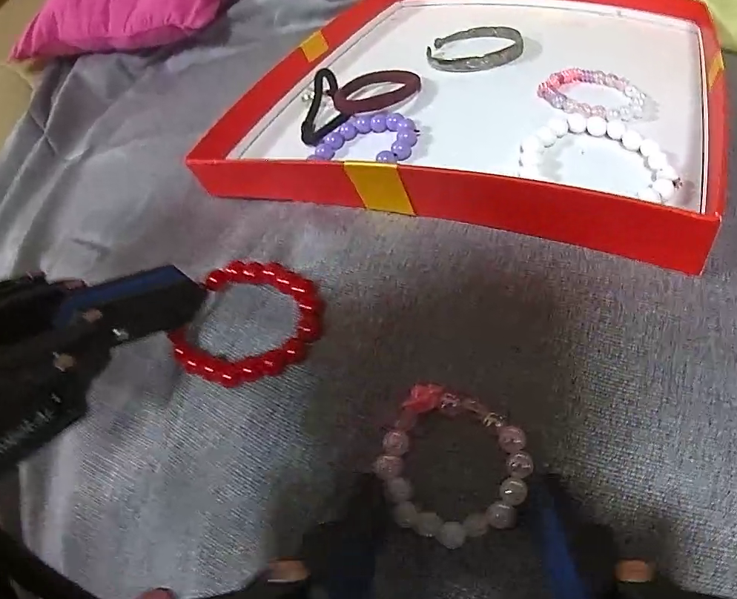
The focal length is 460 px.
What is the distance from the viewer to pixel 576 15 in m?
0.274

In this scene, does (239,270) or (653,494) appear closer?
(653,494)

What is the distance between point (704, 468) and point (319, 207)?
192mm

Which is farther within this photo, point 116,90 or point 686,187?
point 116,90

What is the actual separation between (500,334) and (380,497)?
67mm

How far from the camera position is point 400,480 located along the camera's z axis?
0.414 ft

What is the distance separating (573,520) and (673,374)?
2.63 inches

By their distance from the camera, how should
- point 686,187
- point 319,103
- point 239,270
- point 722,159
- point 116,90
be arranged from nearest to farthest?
point 722,159
point 686,187
point 239,270
point 319,103
point 116,90

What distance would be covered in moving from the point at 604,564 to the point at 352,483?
8.2 centimetres

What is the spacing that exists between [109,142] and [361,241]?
0.388m

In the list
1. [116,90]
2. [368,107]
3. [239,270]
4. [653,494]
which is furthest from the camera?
[116,90]

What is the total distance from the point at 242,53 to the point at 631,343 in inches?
19.34

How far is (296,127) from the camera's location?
27.0 cm

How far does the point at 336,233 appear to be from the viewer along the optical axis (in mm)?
200

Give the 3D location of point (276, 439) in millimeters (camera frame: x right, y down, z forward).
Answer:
(-33, 47, 150)

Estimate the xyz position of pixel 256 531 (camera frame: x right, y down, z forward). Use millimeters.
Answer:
(-40, 74, 133)

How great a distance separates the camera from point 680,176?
15.7 cm

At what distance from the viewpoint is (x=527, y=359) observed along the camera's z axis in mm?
137

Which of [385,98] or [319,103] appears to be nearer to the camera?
[385,98]

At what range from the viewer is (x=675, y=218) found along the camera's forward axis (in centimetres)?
12.0

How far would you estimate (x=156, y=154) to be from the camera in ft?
1.088

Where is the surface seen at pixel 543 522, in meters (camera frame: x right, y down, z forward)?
(0.040, 0.053, 0.093)

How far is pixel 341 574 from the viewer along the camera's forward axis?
0.078 meters
